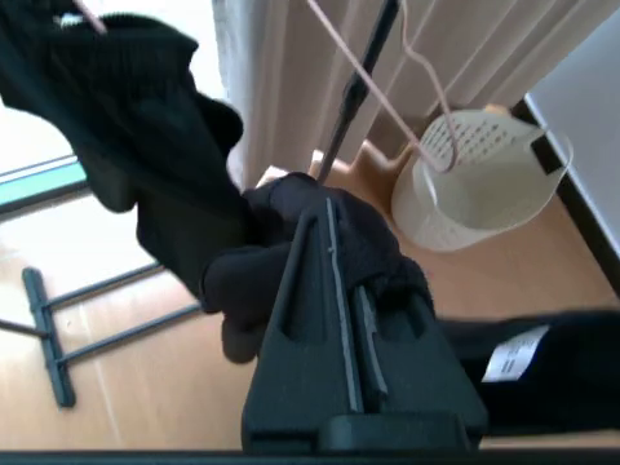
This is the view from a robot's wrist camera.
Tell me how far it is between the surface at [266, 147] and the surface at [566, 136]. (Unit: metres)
1.09
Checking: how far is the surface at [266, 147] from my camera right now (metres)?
1.15
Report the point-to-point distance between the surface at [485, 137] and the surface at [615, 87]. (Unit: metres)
0.43
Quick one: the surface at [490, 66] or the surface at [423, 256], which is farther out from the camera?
surface at [423, 256]
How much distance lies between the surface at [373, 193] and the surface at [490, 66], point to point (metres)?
0.55
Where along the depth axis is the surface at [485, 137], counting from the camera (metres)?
1.26
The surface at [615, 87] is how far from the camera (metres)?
1.27
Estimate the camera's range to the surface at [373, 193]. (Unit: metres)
1.45
